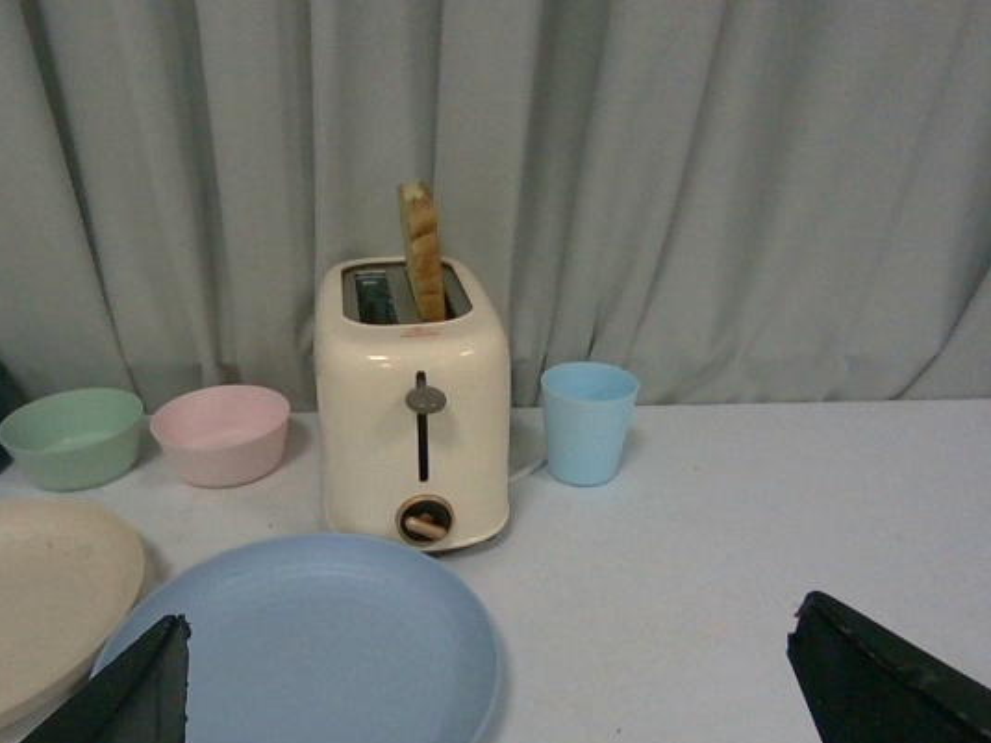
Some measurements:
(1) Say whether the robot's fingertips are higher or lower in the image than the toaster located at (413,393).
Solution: lower
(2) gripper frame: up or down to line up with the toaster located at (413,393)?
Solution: down
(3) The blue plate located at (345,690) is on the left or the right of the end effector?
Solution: left
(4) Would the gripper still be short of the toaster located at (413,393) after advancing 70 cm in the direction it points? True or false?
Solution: false
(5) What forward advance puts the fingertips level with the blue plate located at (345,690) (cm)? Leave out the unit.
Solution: 22.0
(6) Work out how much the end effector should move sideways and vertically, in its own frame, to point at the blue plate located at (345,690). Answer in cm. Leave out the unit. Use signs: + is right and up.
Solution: -4.0, -25.8
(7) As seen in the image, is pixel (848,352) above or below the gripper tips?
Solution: above
